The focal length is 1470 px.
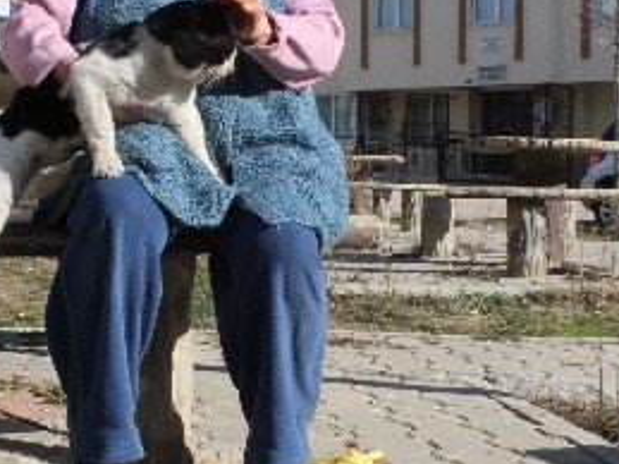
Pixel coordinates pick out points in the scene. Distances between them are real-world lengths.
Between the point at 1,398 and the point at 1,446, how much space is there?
1.15m

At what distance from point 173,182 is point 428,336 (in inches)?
244

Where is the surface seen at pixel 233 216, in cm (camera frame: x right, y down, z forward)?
(-24, -5, 463)

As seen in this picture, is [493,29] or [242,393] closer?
[242,393]

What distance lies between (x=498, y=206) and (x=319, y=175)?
28.0m

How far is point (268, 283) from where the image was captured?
4450 mm

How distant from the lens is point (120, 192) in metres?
4.47

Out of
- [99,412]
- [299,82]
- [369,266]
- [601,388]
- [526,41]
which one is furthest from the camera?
[526,41]

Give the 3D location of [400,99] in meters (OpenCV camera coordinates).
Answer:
(2.71, -3.97, 44.06)

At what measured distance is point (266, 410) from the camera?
439cm

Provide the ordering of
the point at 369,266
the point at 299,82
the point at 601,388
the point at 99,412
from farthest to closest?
the point at 369,266
the point at 601,388
the point at 299,82
the point at 99,412

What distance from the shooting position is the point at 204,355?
8.95 metres

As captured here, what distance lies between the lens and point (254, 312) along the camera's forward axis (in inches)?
176

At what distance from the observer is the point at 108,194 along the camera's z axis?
4.45m

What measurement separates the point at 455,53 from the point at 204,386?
35375mm

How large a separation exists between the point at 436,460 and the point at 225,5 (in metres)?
2.19

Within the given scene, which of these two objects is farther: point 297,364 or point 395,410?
point 395,410

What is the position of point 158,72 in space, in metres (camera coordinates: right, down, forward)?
(-0.48, -0.51, 4.69)

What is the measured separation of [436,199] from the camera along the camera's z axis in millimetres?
18839

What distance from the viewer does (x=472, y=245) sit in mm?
20462

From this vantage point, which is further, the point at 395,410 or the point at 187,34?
the point at 395,410

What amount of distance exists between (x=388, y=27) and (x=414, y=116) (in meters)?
2.76

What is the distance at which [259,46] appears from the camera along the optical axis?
4.80 metres
